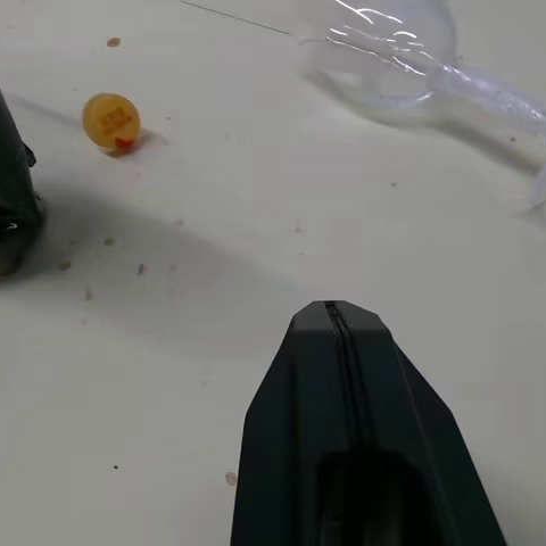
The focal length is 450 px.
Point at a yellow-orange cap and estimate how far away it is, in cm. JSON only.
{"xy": [110, 118], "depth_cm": 24.3}
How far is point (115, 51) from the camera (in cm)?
32.3
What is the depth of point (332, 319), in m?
0.081
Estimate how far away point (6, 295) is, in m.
0.207
